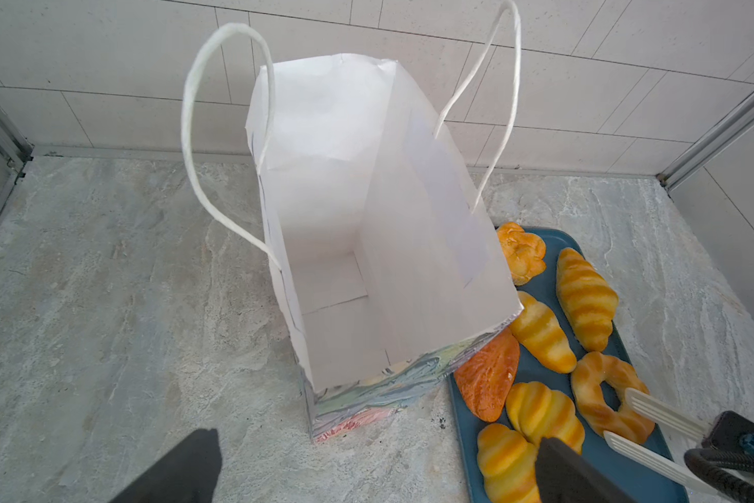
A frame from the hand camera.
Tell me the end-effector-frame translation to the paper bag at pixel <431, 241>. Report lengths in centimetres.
4.7 centimetres to the right, 3.8 centimetres down, 20.1 centimetres forward.
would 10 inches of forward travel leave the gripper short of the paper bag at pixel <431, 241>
No.
